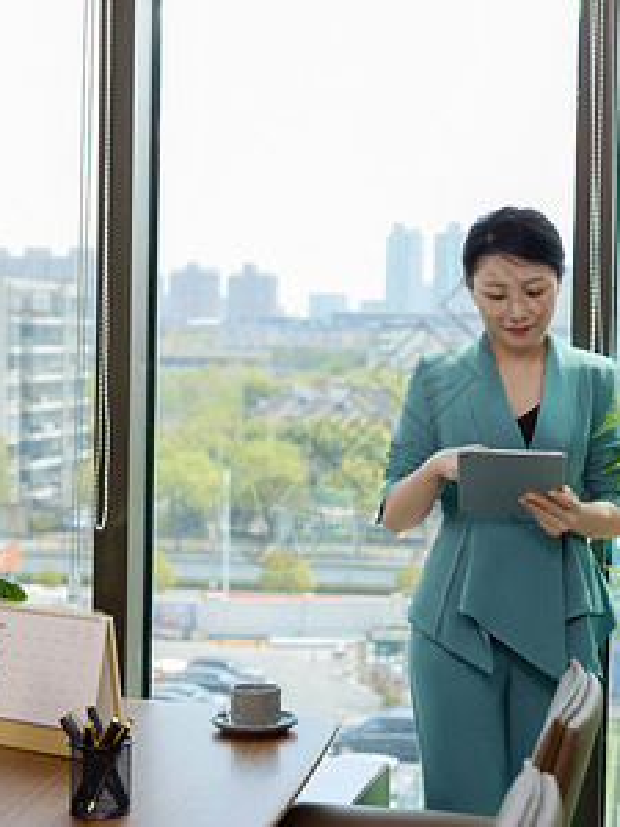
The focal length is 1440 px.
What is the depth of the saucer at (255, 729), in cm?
233.2
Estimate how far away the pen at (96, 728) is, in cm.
194.3
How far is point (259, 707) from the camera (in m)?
2.36
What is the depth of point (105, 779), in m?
1.92
